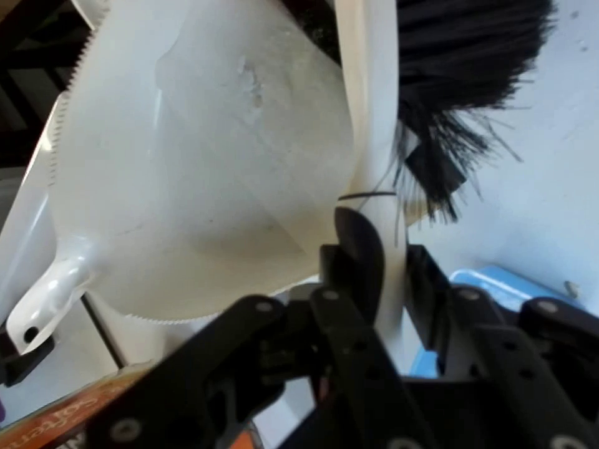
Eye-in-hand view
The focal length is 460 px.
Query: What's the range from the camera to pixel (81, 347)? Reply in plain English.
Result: Seen from the camera, pixel (81, 347) lies at a depth of 45.3 cm.
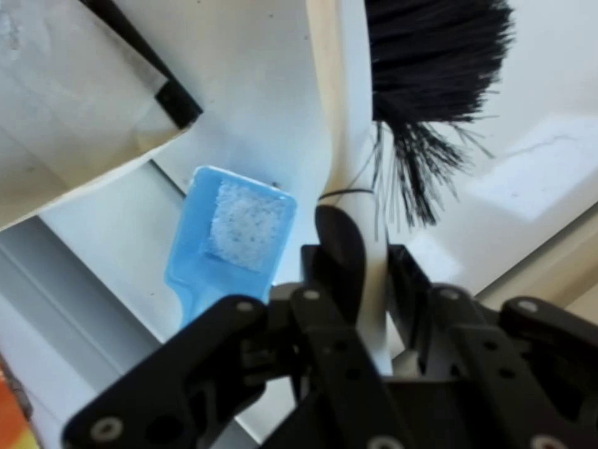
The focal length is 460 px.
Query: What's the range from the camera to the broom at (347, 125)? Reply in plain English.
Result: Seen from the camera, the broom at (347, 125) lies at a depth of 14.9 cm.
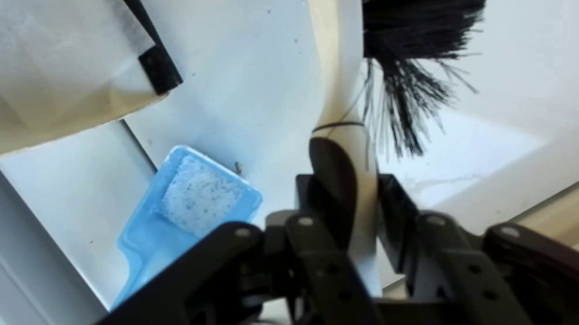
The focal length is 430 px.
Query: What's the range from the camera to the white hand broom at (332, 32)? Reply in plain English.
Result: Seen from the camera, the white hand broom at (332, 32) lies at a depth of 14.4 cm.
